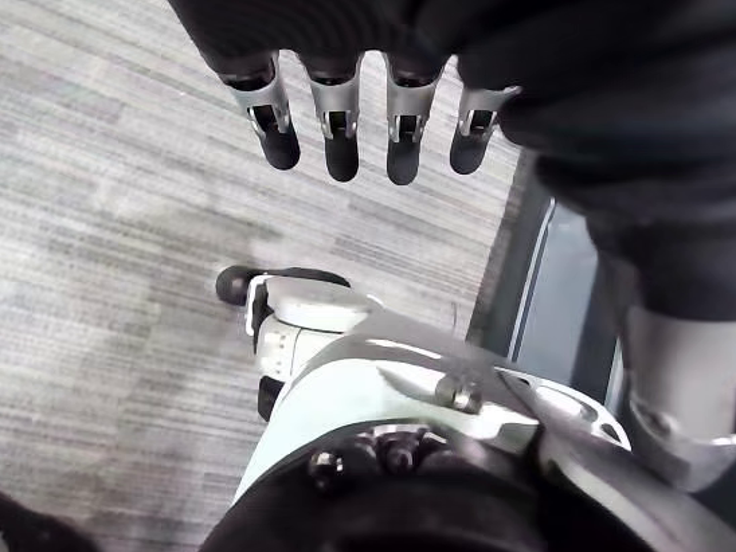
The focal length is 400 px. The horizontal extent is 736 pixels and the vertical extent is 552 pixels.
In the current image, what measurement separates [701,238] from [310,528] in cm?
9.5

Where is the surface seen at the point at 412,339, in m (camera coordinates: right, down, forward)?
(0.018, 0.025, 0.160)

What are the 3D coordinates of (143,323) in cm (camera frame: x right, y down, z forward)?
(-29.5, 6.2, 55.7)

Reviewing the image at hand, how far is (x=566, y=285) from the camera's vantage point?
1.905 ft

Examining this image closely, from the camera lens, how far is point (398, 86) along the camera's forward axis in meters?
0.137

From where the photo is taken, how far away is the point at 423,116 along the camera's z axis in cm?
15.3

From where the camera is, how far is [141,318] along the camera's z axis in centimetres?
55.6

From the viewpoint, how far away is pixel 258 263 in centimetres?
59.5

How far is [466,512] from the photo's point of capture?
0.091 metres

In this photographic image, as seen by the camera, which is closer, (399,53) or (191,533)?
(399,53)

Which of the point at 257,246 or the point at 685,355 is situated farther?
the point at 257,246

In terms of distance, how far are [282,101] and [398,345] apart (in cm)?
9.6

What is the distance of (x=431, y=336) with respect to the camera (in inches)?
6.64

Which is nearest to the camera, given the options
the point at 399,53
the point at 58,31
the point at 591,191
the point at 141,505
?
the point at 591,191

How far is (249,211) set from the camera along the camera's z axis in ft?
1.932

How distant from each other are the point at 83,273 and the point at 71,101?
8.39 inches

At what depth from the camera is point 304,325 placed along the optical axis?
250mm

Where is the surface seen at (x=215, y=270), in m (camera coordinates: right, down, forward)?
(-0.210, -0.007, 0.579)

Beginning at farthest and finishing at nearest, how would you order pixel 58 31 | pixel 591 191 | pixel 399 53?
pixel 58 31
pixel 399 53
pixel 591 191

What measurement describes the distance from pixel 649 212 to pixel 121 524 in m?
0.706

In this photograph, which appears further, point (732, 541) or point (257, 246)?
point (257, 246)

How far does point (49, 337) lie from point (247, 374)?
24.2 centimetres

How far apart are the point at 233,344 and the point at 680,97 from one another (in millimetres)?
597
